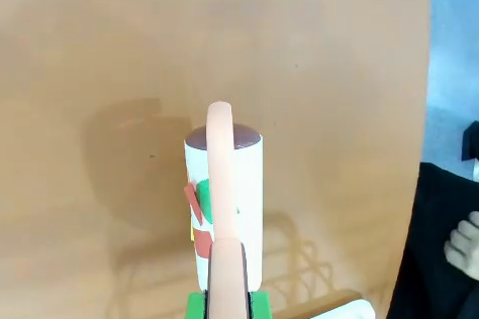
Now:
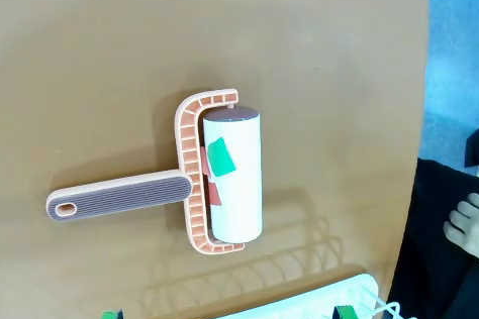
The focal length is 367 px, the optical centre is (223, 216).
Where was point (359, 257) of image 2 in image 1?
[352, 282]
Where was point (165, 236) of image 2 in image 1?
[119, 276]
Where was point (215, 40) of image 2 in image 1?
[165, 36]
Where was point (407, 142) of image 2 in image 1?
[408, 149]
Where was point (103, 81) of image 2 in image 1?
[27, 97]
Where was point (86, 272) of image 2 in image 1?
[33, 317]
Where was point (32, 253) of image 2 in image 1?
out of view
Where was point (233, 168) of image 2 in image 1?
moved
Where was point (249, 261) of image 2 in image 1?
hidden
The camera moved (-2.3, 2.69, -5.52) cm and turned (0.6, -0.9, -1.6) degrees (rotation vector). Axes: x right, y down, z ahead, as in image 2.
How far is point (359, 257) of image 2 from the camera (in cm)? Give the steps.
Match in image 1: (352, 282)
Lens distortion: too large to triangulate
Estimated depth ≈ 41.2 cm
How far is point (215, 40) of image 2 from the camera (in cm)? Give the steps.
Match in image 1: (165, 36)
Lens distortion: too large to triangulate
Estimated depth ≈ 25.8 cm
